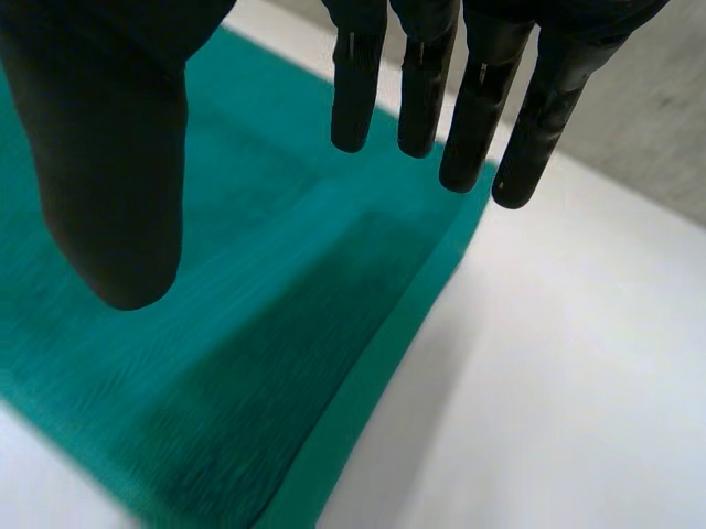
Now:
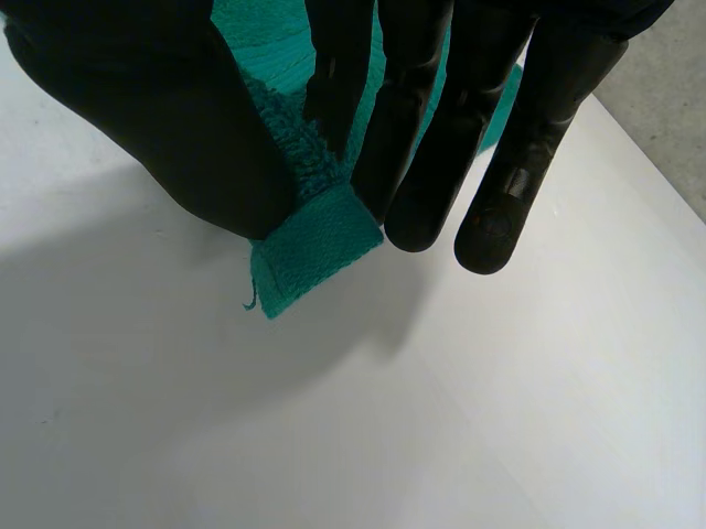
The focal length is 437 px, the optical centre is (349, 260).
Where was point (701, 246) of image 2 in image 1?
[692, 246]
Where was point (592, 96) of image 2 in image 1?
hidden
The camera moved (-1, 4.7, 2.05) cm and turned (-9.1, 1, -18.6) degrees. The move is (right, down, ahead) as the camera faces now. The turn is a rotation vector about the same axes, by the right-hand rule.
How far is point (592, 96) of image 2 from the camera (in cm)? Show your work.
In image 1: hidden, so can't triangulate
Estimated depth: about 54.2 cm
